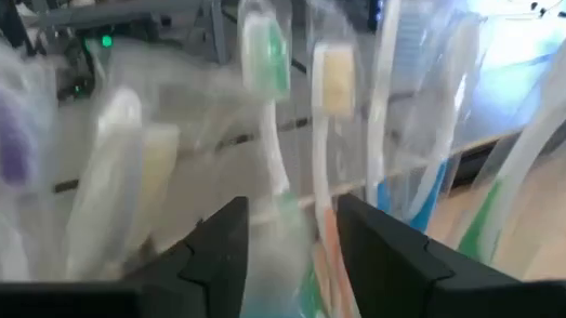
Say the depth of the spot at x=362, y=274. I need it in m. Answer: Approximately 0.09 meters.
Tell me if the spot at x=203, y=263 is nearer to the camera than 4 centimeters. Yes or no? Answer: no
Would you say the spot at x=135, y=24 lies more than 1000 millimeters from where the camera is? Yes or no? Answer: yes
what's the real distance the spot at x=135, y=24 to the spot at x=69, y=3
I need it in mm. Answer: 551 millimeters
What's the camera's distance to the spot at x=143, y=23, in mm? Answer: The spot at x=143, y=23 sits about 2509 millimeters away.
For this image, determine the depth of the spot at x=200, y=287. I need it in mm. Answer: The camera is 56 millimeters from the spot at x=200, y=287.
